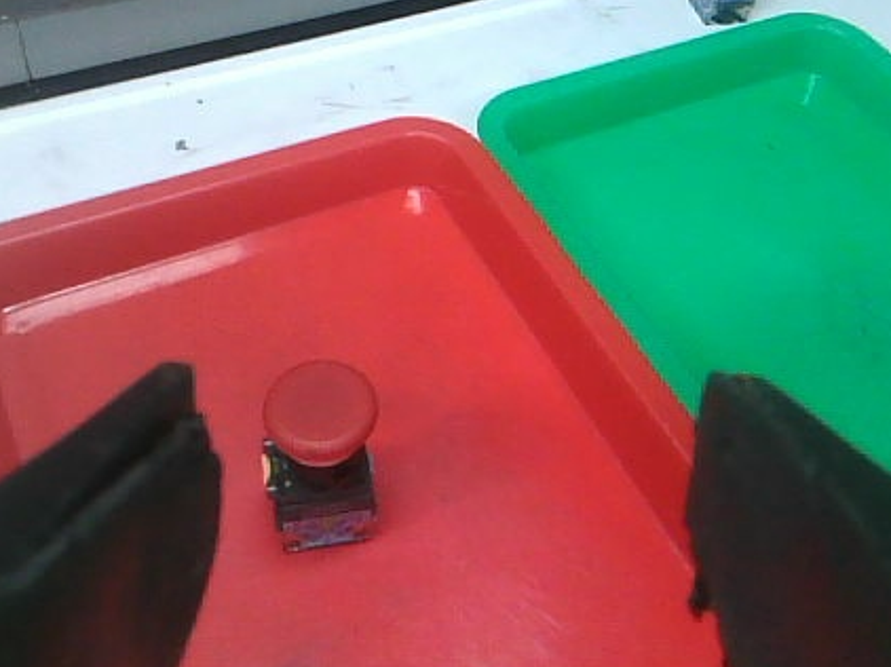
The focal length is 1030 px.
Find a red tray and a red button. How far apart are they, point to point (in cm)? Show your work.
Red tray: at (512, 619), depth ≈ 37.8 cm
Red button: at (324, 399), depth ≈ 34.7 cm
Difference in the image plane ≈ 10.7 cm
Depth difference = 37.8 - 34.7 = 3.1 cm
Total distance = √(difference in the image plane² + depth difference²) = √(10.7² + 3.1²) = 11.1 cm
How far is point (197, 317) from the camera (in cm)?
46.0
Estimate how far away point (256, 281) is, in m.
0.477
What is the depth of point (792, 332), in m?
0.486
